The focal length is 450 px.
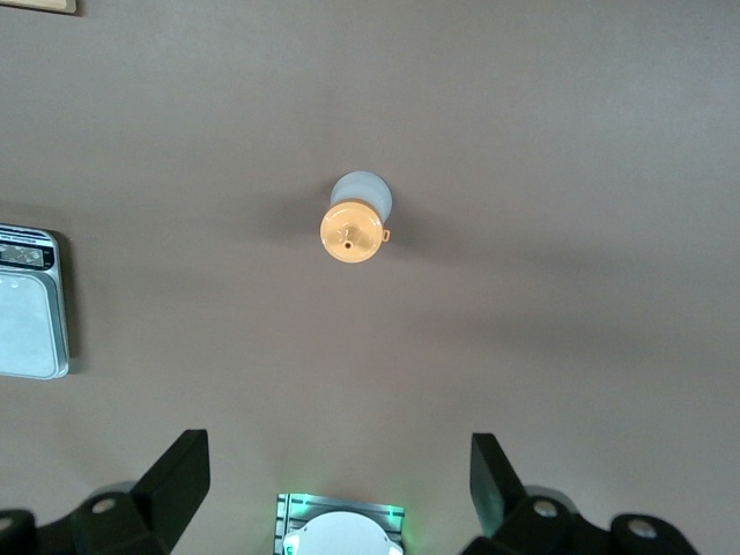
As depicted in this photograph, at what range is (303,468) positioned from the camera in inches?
26.02

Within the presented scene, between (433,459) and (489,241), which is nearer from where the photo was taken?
(489,241)

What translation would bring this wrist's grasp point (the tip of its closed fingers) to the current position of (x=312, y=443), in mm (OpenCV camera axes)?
(-76, 177, 481)

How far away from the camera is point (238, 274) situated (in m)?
0.560

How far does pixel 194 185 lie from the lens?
524 millimetres

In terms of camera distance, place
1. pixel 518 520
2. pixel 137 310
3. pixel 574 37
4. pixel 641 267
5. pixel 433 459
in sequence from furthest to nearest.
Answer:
pixel 433 459 → pixel 137 310 → pixel 641 267 → pixel 574 37 → pixel 518 520

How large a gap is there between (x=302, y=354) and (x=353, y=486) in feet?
0.763

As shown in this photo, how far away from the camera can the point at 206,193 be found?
52.6cm

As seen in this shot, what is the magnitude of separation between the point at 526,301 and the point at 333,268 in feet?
0.805

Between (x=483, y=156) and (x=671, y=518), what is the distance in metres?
0.623

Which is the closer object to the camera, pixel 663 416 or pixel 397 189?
pixel 397 189

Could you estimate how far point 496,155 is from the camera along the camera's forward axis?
504mm

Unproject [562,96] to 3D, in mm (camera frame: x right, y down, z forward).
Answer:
(205, -198, 481)

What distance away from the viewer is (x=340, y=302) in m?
0.569

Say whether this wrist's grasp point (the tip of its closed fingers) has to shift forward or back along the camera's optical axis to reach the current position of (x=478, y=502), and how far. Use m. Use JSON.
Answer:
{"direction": "back", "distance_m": 0.025}

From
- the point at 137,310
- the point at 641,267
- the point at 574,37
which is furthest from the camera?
the point at 137,310

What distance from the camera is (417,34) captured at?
1.523 ft

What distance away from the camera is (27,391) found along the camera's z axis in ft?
2.058

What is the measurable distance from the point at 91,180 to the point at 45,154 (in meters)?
0.057

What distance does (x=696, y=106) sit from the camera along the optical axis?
18.94 inches

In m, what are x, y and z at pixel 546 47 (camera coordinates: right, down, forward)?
(0.182, -0.243, 0.466)

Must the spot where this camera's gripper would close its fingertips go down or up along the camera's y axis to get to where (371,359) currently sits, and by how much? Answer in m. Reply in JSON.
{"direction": "down", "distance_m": 0.046}

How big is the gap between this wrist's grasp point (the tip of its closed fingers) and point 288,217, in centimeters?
40.4

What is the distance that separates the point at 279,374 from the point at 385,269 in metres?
0.207

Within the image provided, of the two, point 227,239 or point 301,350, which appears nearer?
point 227,239

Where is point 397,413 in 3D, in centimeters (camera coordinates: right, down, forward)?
(3.4, 18.7, 62.3)

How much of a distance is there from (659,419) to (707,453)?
3.82 inches
